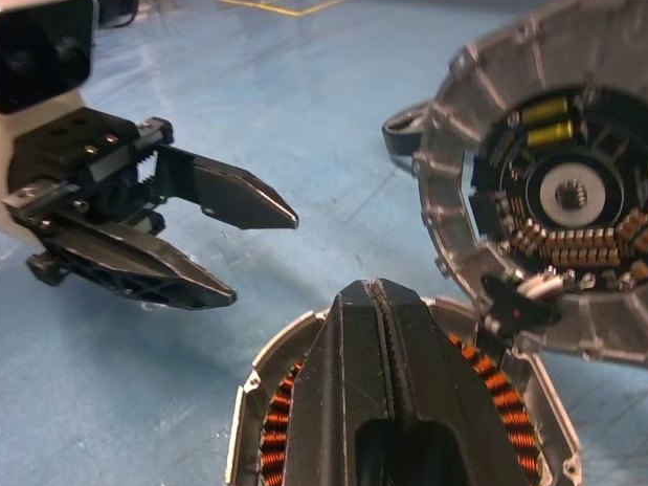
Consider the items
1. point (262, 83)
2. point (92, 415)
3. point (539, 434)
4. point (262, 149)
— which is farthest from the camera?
point (262, 83)

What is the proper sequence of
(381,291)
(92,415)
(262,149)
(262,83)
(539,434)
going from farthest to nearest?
(262,83), (262,149), (92,415), (539,434), (381,291)

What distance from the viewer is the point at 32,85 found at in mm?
155

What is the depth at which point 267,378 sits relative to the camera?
0.14 m

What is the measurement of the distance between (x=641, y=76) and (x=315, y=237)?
16.0 cm

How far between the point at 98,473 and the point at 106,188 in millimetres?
109

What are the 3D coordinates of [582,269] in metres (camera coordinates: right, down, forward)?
(0.070, 0.007, 0.111)

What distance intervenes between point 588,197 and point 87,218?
16.2 centimetres

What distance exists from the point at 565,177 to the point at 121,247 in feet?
0.46

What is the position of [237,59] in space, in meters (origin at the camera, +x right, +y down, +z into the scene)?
(-0.105, -0.222, 0.498)

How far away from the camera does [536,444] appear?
113 millimetres

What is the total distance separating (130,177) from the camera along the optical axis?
0.585 ft

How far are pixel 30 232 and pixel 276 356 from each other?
106mm

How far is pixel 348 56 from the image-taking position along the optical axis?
439 mm

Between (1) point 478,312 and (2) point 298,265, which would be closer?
(1) point 478,312

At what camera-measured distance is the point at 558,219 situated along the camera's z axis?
0.11 meters

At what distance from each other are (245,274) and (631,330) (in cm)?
16.3

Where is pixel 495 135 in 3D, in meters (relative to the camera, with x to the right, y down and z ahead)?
(0.048, -0.030, 0.116)

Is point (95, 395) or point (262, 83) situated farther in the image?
point (262, 83)

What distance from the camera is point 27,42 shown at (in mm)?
143

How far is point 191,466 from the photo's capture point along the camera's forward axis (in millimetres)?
146

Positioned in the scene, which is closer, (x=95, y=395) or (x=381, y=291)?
(x=381, y=291)

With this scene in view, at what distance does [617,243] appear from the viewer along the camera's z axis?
102 millimetres
